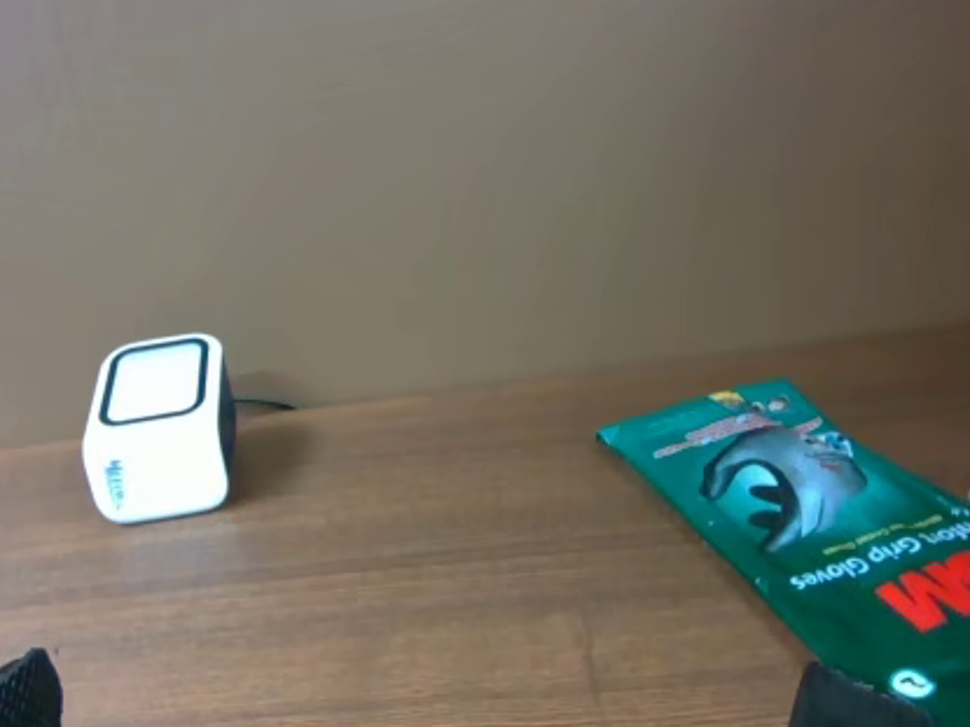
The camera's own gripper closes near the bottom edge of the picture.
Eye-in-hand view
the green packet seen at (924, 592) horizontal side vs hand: Right
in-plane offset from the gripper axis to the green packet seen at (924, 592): 21.9 cm right, then 13.7 cm down
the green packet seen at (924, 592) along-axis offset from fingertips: 20.0 cm
